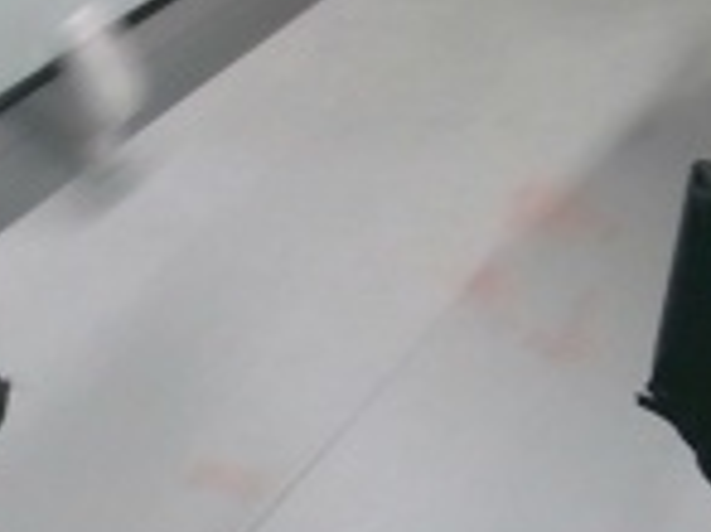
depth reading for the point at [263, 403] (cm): 20.3
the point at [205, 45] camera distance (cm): 25.7
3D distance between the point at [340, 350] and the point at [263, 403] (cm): 2.2
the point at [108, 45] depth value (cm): 20.5
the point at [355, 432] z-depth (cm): 20.6
